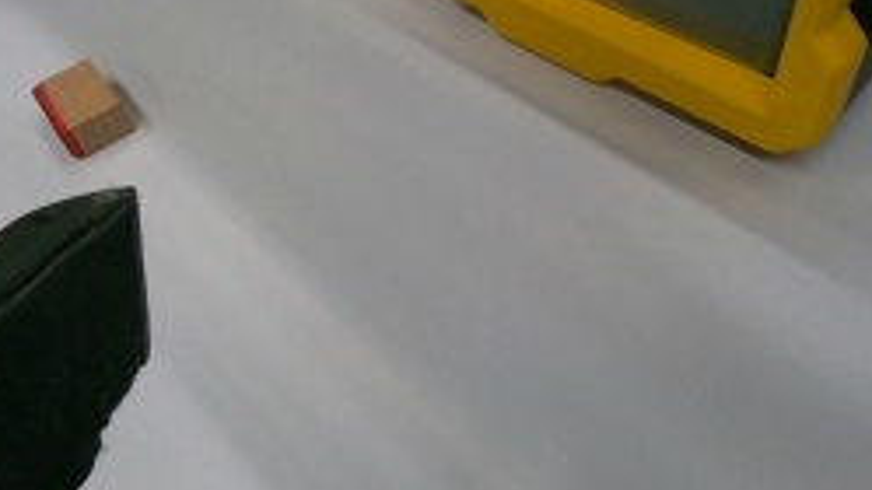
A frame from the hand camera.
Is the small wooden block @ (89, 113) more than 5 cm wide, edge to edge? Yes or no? no
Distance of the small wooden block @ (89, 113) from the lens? 11.0 in
